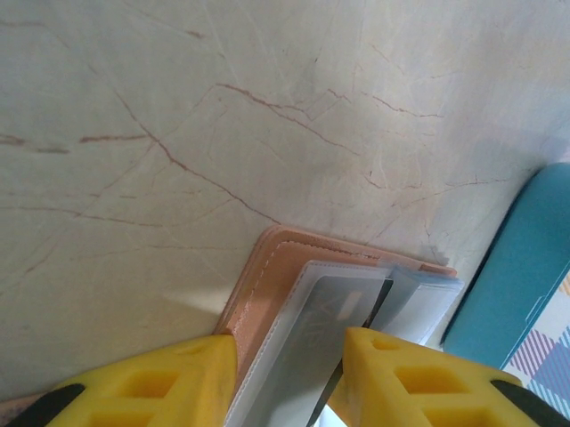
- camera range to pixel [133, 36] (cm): 5
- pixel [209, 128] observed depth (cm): 6
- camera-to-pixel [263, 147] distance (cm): 7
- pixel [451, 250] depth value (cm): 20
